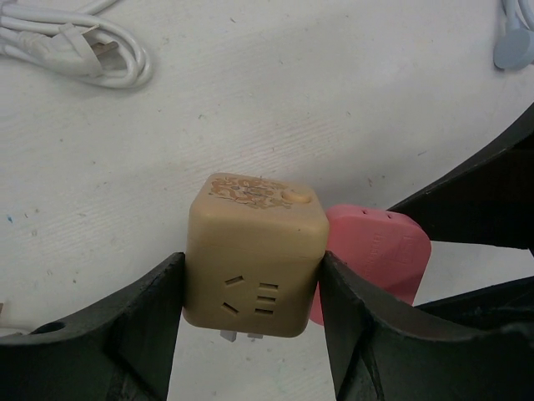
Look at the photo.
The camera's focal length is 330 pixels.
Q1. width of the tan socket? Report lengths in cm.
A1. approx. 5.2 cm

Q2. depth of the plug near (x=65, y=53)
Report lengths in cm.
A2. approx. 20.8 cm

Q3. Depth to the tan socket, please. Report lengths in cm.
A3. approx. 12.3 cm

